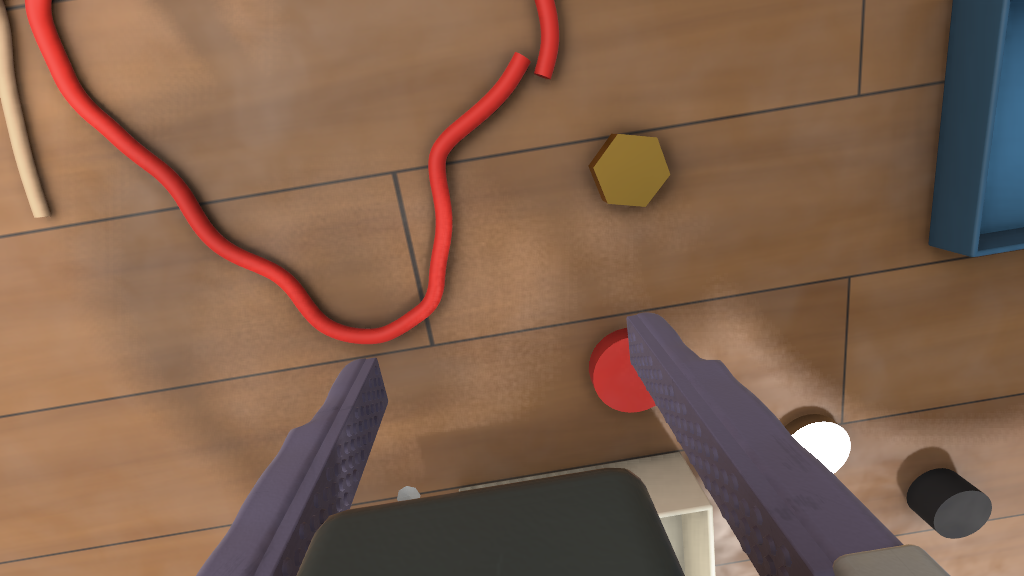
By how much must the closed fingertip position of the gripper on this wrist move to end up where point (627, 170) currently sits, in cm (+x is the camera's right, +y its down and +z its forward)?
(5.5, -7.7, 6.5)

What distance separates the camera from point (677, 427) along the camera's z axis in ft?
0.40

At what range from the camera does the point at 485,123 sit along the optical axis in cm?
23.5

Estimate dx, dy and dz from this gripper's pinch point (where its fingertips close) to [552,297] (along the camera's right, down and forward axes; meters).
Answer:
(0.023, -0.019, 0.095)

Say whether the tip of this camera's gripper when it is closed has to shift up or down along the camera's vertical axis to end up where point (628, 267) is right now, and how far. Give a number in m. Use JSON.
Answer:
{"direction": "up", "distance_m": 0.034}

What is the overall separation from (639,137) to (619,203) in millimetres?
30

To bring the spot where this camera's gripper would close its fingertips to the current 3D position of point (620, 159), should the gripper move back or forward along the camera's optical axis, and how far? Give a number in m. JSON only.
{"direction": "forward", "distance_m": 0.064}

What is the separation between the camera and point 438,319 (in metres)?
0.26

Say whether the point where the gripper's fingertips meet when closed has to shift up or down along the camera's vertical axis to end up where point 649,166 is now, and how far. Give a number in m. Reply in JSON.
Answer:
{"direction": "up", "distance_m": 0.079}

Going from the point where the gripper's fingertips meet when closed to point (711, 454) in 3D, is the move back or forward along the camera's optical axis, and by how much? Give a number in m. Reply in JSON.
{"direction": "back", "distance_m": 0.066}

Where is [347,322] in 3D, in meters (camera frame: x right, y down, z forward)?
(-0.084, 0.018, 0.260)

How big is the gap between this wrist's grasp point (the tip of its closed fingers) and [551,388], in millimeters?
118

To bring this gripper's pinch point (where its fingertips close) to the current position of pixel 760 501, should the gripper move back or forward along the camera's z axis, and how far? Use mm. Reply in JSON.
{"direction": "back", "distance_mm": 84}

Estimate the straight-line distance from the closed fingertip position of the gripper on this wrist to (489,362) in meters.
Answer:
0.11

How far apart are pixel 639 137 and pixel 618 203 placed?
0.03 m

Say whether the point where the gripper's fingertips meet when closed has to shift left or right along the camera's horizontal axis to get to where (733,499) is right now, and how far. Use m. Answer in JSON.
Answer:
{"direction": "right", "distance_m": 0.043}

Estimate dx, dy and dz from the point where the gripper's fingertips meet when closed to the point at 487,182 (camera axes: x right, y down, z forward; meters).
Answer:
(-0.010, -0.074, 0.076)

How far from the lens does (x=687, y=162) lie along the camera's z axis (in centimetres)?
24.5

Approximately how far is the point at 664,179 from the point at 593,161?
1.32 inches

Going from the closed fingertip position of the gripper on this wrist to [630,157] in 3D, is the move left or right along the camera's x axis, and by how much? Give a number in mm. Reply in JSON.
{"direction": "right", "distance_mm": 56}
